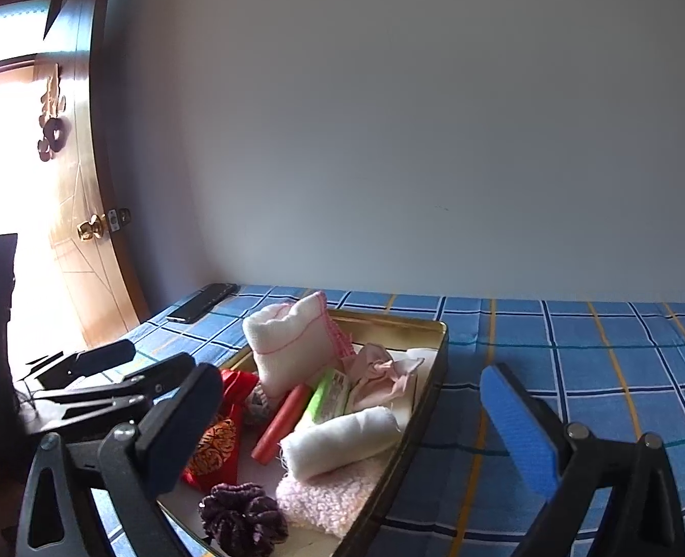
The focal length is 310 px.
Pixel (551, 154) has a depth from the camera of 34 cm.
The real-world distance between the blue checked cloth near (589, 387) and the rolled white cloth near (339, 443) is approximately 25 cm.
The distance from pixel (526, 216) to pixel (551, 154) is 10 cm.
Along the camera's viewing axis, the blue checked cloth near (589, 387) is 23 cm out.
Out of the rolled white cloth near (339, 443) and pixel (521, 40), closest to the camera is the rolled white cloth near (339, 443).
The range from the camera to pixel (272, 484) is 20 cm.
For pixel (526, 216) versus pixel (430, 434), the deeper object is pixel (526, 216).
